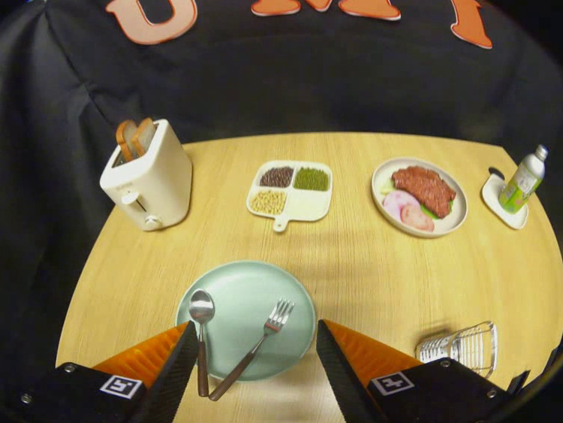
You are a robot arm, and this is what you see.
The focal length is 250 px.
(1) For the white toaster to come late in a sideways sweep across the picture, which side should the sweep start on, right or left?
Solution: right
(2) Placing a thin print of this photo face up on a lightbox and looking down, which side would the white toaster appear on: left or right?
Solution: left
